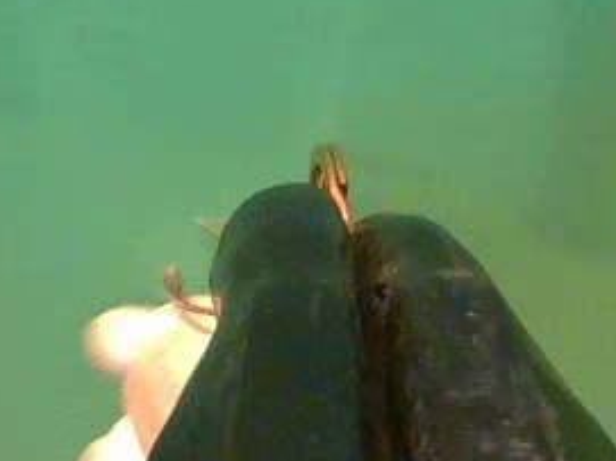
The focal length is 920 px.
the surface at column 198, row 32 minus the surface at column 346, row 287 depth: 6 cm
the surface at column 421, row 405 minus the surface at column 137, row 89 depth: -9 cm
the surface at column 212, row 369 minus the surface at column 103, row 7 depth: -8 cm
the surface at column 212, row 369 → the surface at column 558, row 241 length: 7 cm
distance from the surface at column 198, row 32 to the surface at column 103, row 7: 2 cm
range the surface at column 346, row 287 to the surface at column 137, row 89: 9 cm
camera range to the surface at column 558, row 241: 13 cm
